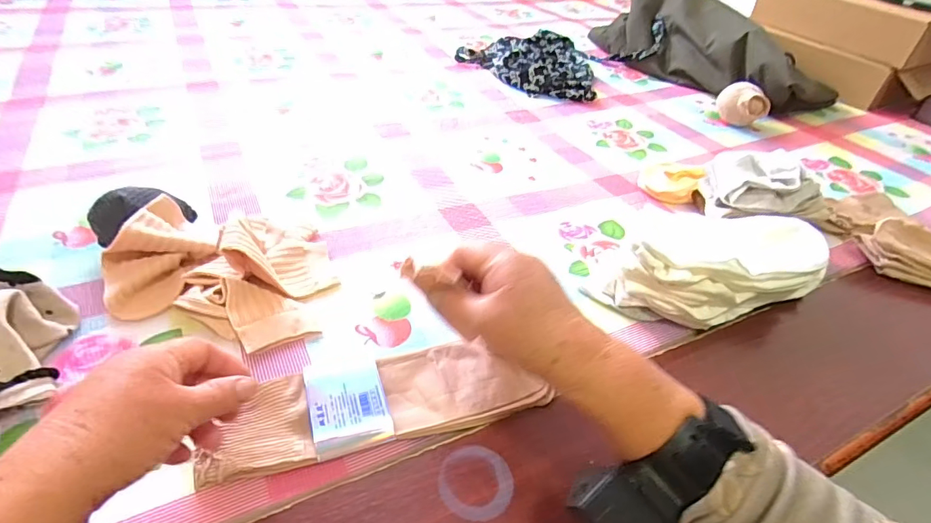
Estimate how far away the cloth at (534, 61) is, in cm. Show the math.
Edges: (454, 57), (593, 74)
Actual size ≈ 30.0 cm
Size in the image = √((593 - 454)² + (74 - 57)²) = 140 px
Focal length ≈ 480 px
Depth = focal length × actual size / size in the image = 480 × 30.0 / 140 = 102.9 cm
